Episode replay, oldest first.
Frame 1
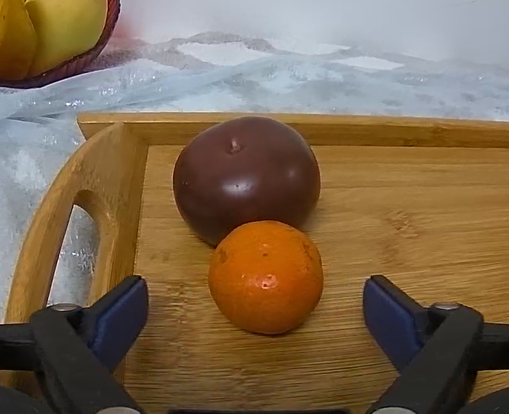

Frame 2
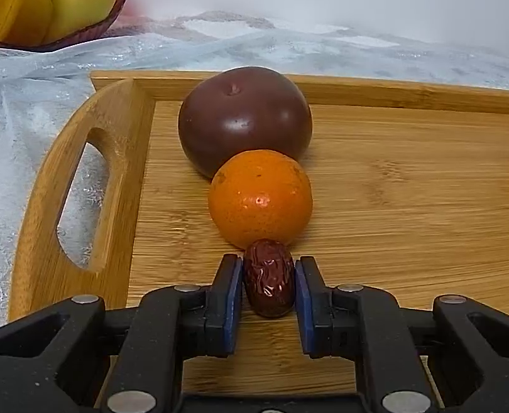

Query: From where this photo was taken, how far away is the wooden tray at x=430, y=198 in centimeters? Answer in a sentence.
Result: The wooden tray at x=430, y=198 has a depth from the camera of 23.6 centimetres.
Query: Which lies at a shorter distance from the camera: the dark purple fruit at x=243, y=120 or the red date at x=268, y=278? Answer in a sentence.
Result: Measured from the camera, the closer of the dark purple fruit at x=243, y=120 and the red date at x=268, y=278 is the red date.
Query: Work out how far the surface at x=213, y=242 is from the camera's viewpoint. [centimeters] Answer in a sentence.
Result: The z-distance from the camera to the surface at x=213, y=242 is 20.2 centimetres.
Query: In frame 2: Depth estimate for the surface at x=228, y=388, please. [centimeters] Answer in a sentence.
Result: The surface at x=228, y=388 sits 14.8 centimetres from the camera.
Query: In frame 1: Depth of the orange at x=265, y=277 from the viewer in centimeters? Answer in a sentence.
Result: The distance between the camera and the orange at x=265, y=277 comes out to 16.1 centimetres.
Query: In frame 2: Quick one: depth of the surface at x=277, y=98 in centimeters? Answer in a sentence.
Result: The range from the camera to the surface at x=277, y=98 is 21.8 centimetres.
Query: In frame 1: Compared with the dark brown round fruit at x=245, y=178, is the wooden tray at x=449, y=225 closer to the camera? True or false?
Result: false
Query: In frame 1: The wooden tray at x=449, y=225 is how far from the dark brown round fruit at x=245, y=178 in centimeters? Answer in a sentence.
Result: The actual distance between the dark brown round fruit at x=245, y=178 and the wooden tray at x=449, y=225 is close to 11.9 centimetres.
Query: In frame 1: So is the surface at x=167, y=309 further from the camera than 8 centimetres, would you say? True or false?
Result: true
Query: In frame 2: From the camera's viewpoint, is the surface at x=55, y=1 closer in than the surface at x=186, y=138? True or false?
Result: false
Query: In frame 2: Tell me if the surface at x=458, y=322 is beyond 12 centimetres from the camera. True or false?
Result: false
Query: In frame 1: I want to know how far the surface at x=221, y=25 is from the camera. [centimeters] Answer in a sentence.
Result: The camera is separated from the surface at x=221, y=25 by 56.9 centimetres.
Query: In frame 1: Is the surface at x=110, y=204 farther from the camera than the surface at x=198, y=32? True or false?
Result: false
